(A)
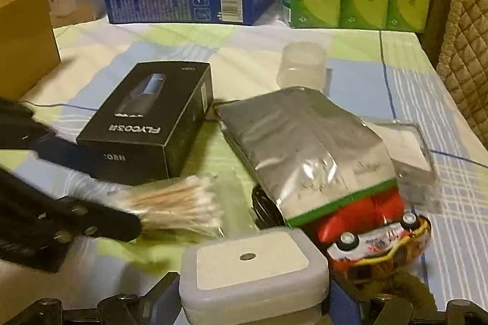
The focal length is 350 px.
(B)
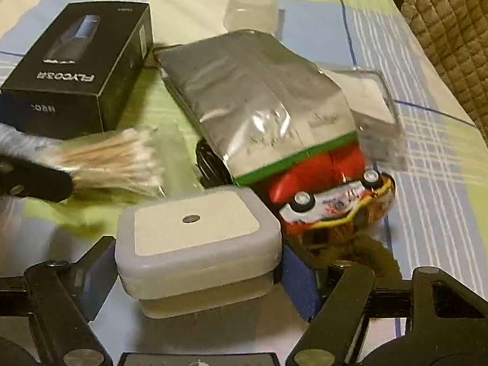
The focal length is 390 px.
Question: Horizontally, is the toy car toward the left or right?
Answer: right

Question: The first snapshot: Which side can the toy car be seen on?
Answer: right

